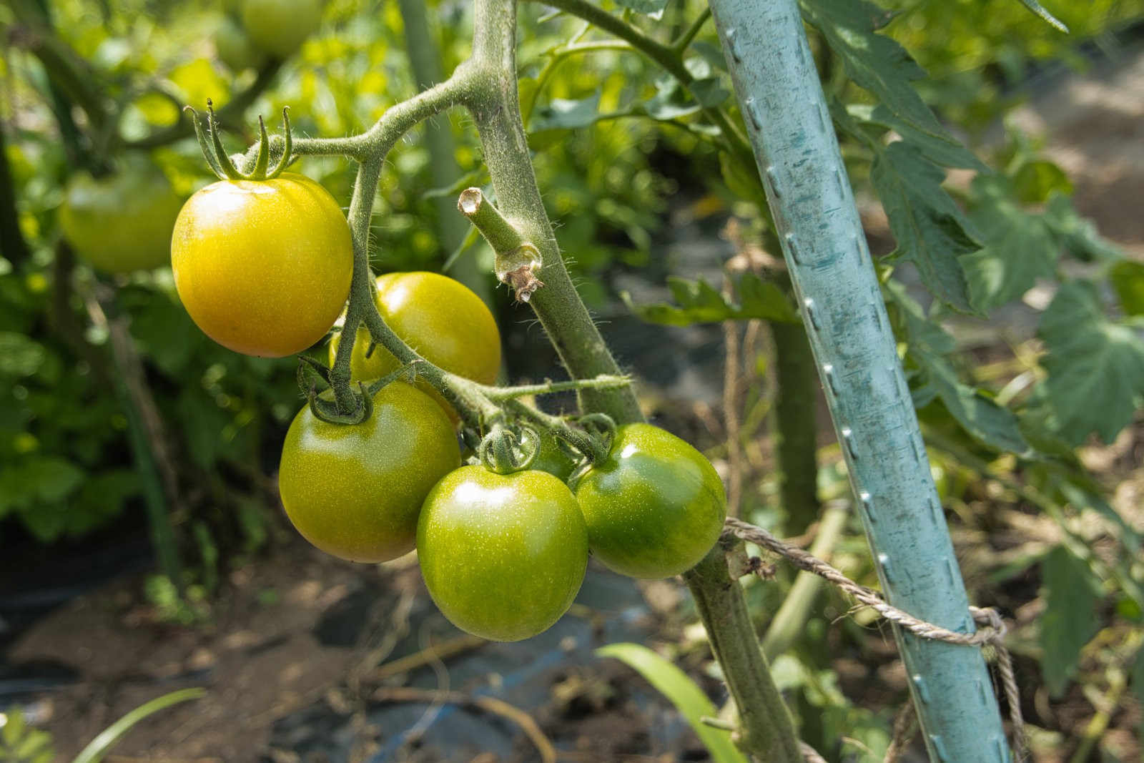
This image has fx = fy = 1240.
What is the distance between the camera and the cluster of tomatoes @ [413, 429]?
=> Approx. 280 millimetres
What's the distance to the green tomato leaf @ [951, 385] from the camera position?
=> Approx. 365 millimetres
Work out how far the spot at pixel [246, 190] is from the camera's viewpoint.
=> Approx. 262 millimetres
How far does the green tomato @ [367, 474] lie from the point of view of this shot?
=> Approx. 275 millimetres
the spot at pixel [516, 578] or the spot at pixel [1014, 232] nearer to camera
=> The spot at pixel [516, 578]
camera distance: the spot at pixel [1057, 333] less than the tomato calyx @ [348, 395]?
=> No
